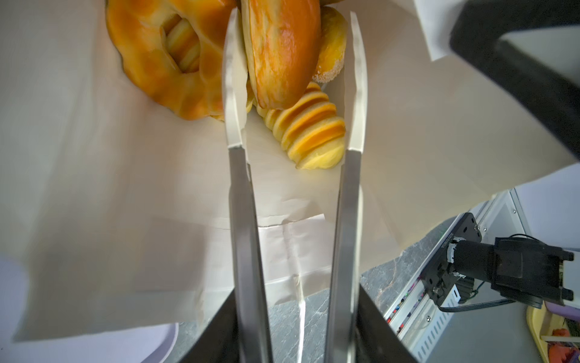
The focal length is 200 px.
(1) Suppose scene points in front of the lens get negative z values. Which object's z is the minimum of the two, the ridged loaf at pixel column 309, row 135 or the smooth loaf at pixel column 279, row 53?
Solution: the ridged loaf
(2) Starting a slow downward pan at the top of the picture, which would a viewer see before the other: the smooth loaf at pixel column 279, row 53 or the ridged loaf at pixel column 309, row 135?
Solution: the smooth loaf
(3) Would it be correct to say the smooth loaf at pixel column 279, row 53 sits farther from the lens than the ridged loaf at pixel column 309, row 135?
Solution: no
